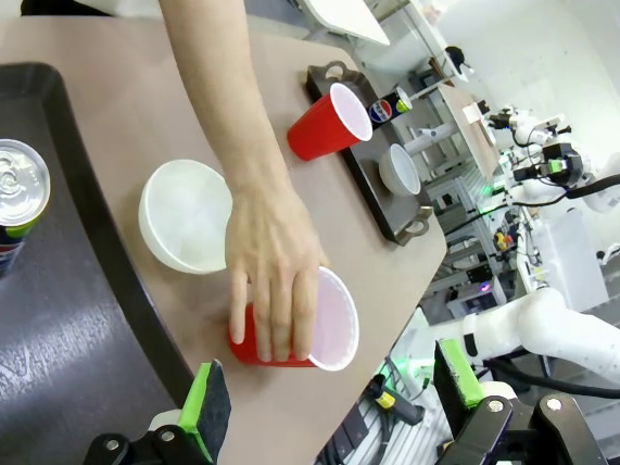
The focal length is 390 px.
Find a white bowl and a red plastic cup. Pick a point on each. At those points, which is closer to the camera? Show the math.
White bowl: pixel (185, 209), depth ≈ 36.1 cm
Red plastic cup: pixel (334, 125), depth ≈ 53.9 cm
Depths: 36.1 < 53.9
Closer: white bowl
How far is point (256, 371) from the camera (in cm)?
39.2
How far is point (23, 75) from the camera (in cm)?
28.2
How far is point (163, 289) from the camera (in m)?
0.35
